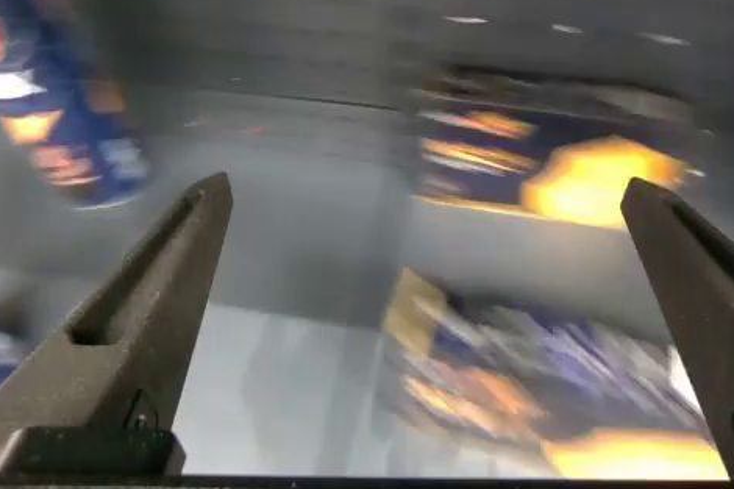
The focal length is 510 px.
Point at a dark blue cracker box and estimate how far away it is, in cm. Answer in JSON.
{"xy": [538, 144], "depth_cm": 38.1}
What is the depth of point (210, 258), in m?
0.111
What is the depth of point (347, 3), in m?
0.356
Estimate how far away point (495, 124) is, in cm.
37.4
